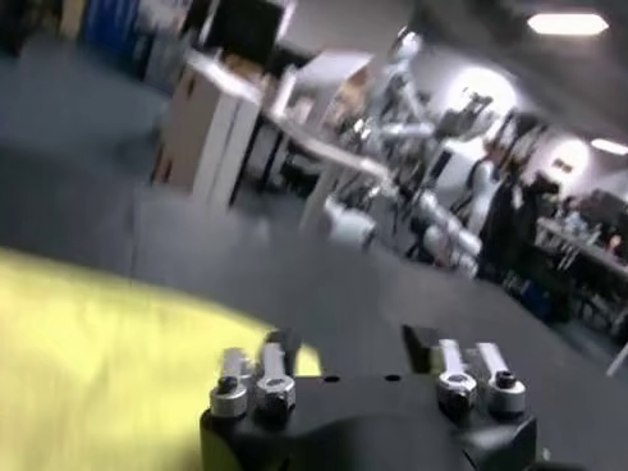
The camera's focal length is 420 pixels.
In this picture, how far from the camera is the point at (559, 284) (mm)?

3092

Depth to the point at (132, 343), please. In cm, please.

28.3

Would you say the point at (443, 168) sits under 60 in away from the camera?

No.

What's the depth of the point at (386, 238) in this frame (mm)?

3722

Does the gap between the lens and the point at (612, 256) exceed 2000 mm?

Yes.

